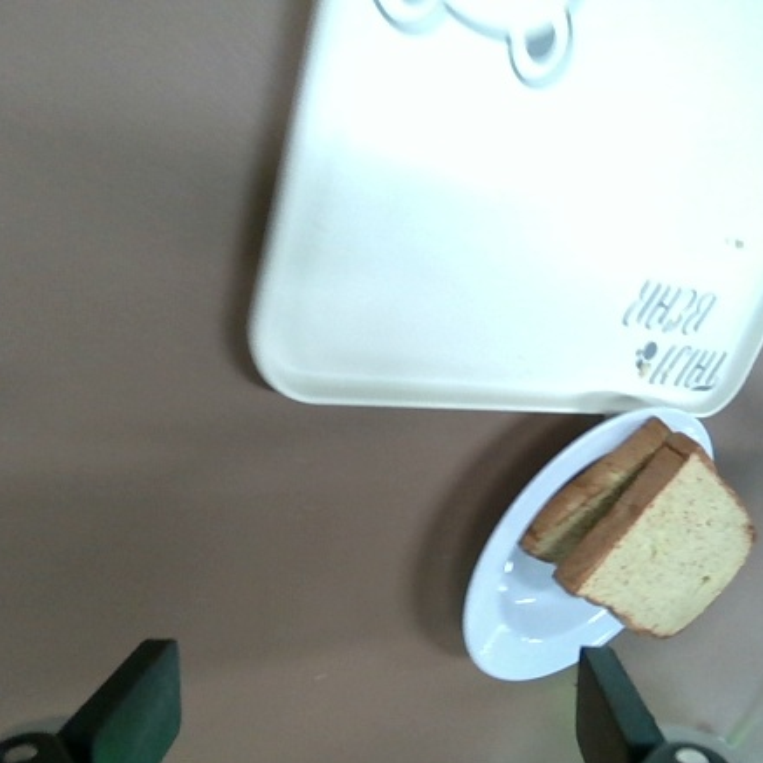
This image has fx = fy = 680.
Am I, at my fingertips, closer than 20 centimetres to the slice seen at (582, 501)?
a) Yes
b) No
b
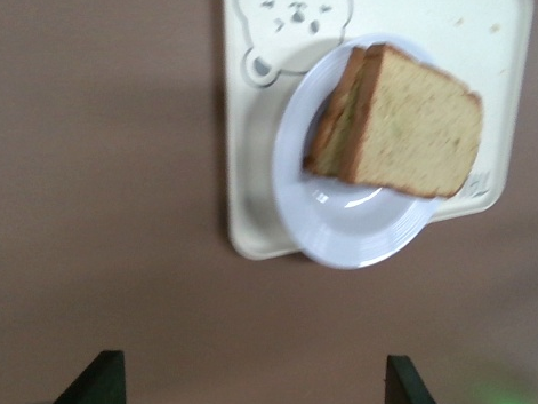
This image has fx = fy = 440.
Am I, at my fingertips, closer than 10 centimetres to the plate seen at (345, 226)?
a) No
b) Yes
a
